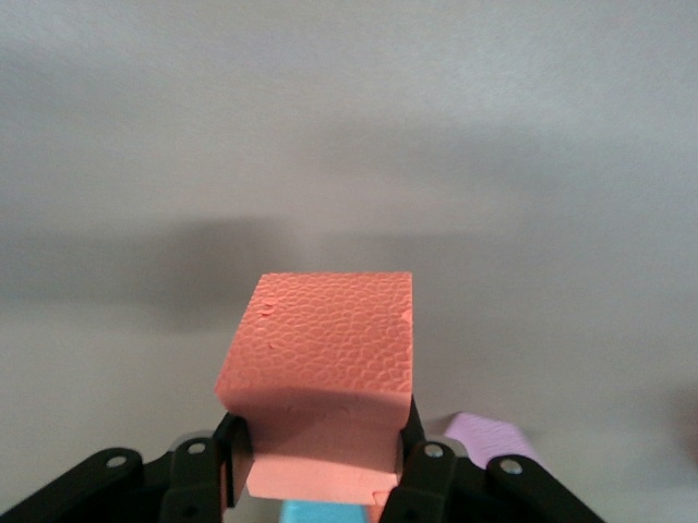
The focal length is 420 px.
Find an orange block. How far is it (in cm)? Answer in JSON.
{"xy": [316, 373], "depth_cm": 13.0}
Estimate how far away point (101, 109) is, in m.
0.23
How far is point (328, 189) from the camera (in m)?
0.27
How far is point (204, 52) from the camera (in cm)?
22.3
